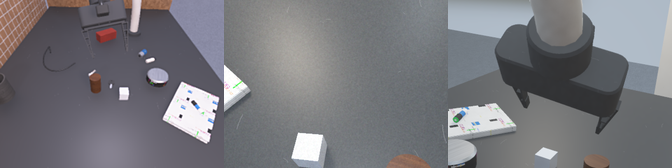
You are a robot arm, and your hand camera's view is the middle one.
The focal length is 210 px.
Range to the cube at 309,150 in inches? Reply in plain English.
Around 9.3 inches.
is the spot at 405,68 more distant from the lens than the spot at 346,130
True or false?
True.
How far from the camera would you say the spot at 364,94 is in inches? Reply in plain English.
Somewhere near 12.2 inches.
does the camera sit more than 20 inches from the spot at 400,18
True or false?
False.
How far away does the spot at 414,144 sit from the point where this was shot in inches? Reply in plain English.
That's 10.1 inches.
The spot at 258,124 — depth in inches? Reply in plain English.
It's 11.9 inches away.
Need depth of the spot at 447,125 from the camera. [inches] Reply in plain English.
I'd estimate 10.4 inches.
